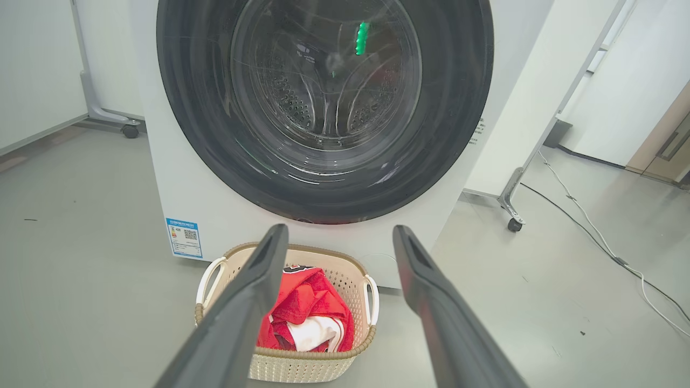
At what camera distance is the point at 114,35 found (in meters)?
0.864

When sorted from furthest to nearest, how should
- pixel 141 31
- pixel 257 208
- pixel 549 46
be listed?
pixel 549 46 > pixel 257 208 > pixel 141 31

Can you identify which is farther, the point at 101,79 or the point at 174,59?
the point at 101,79

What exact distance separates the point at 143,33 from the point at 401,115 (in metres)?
0.375

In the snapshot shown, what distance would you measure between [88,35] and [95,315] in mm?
1035

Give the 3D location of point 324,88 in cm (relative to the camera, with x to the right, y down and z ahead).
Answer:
(-3.7, -19.7, 43.9)

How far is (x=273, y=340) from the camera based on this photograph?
1.474 ft

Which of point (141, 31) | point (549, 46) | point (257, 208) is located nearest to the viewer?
point (141, 31)

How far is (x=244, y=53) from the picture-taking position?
38.9 centimetres

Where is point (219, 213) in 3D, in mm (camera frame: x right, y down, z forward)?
(-255, 16, 521)

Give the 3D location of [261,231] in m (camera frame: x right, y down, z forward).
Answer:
(-0.179, 0.055, 0.548)

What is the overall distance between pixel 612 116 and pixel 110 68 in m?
3.903

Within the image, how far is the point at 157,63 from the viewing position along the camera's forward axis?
35.7 cm

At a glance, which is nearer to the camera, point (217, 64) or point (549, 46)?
point (217, 64)

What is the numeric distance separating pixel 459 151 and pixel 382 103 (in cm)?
14.5

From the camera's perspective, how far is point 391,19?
1.171 ft

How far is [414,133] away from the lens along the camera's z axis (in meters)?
0.410

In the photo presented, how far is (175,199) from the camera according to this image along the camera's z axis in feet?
1.644

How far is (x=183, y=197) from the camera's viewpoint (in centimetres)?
49.9

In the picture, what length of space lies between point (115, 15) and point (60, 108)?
388 mm

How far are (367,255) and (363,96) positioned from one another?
13.27 inches

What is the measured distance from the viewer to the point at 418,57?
36.5 centimetres

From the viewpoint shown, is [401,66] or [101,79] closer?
[401,66]
